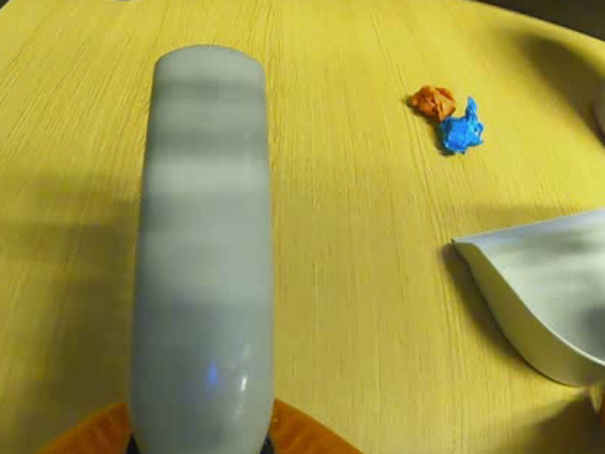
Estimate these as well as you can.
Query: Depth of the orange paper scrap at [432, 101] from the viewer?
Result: approx. 383 millimeters
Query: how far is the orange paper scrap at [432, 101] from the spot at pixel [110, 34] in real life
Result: approx. 309 millimeters
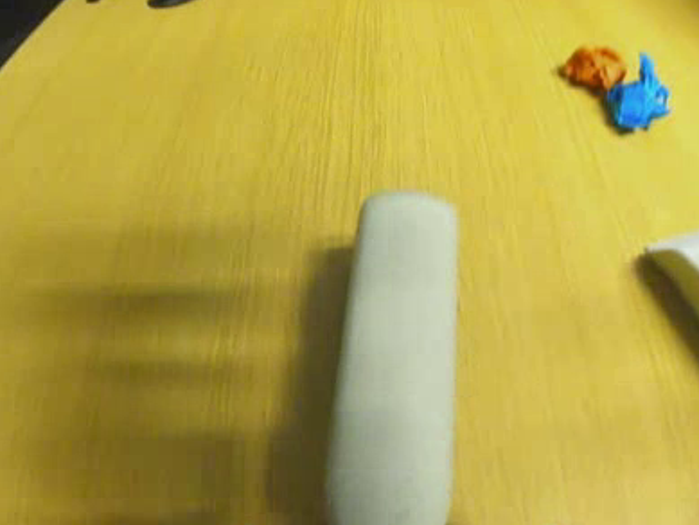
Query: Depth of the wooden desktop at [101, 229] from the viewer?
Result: approx. 271 millimeters
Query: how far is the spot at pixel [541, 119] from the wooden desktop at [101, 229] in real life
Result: approx. 245 millimeters
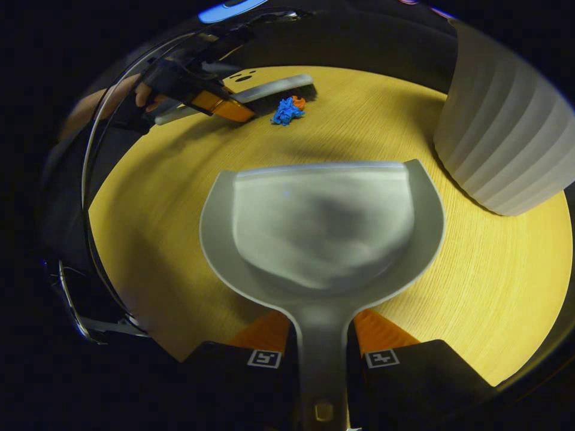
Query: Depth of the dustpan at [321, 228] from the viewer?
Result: approx. 160 millimeters
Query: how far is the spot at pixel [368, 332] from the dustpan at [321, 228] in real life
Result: approx. 102 millimeters
